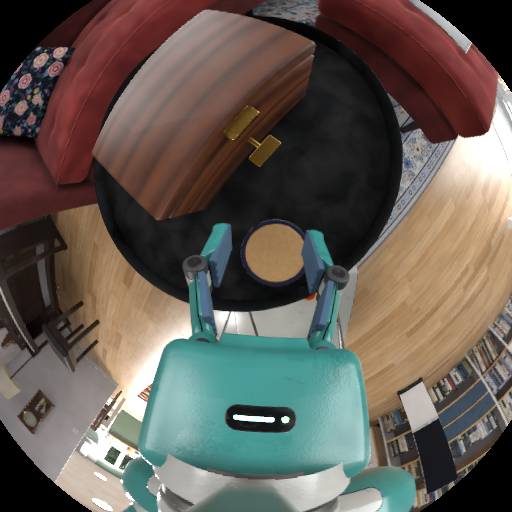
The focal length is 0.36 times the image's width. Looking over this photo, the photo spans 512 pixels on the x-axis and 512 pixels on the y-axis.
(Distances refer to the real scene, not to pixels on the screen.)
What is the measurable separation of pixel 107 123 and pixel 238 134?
0.143m

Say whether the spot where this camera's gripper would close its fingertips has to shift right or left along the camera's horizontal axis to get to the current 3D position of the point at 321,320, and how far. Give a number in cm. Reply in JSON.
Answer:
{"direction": "right", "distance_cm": 2.1}

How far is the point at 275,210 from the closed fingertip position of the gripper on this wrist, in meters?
0.096

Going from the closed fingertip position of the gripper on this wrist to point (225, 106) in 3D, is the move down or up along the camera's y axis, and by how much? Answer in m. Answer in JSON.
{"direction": "up", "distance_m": 0.097}

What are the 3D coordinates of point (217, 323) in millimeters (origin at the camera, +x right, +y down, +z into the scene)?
(-146, 256, 653)

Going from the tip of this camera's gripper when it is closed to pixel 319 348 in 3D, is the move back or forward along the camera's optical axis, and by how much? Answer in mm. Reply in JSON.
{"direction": "back", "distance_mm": 73}

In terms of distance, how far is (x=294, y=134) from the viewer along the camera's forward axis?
0.597 ft

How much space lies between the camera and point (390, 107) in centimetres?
12.8

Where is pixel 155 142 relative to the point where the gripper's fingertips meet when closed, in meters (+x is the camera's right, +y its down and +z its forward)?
(-0.087, -0.083, -0.027)

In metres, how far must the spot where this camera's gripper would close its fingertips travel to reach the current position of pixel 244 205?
0.104

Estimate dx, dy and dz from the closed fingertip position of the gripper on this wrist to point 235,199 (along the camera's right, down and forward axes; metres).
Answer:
(-0.034, -0.064, 0.083)

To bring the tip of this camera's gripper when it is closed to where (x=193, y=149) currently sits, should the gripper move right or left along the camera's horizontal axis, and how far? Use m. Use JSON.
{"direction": "left", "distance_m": 0.053}

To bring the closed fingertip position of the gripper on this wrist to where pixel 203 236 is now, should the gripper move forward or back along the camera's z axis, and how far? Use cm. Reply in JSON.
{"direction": "forward", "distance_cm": 10.5}

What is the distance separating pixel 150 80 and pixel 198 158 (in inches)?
4.06

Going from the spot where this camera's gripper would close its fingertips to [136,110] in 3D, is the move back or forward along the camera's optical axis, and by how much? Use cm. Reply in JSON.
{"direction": "back", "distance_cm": 3.7}

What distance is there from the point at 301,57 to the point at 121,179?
0.182 m

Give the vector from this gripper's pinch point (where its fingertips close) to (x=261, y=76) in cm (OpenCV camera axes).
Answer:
(-0.5, -12.0, -5.2)

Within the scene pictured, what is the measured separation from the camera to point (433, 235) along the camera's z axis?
56.2 cm

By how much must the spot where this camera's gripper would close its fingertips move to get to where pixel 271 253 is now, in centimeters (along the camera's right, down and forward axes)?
(1.1, 0.3, 8.8)

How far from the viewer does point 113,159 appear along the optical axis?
0.116 m
